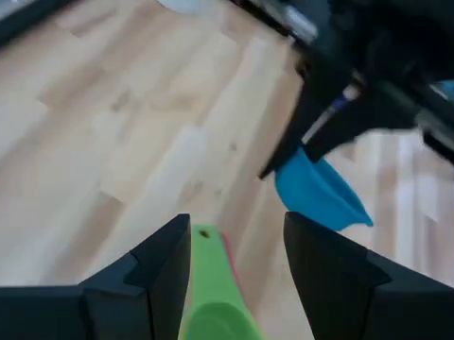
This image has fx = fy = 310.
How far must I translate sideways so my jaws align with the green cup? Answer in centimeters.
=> Left: 0.1 cm
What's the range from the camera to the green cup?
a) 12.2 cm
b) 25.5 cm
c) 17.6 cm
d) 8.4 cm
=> b
